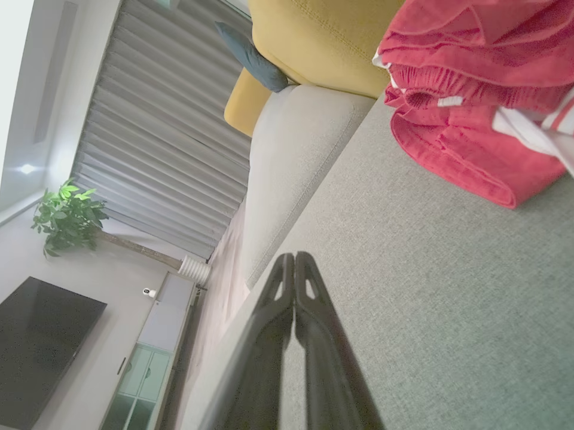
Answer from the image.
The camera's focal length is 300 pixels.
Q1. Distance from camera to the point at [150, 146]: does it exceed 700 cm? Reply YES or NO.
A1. NO.

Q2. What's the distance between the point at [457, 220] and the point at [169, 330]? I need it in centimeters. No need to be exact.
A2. 295 cm.

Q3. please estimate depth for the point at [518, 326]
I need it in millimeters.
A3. 135 mm.

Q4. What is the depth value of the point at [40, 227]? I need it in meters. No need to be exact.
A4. 3.15 m.

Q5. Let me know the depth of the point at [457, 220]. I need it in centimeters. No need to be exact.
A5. 19 cm.

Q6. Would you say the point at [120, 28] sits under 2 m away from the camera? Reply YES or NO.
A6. NO.

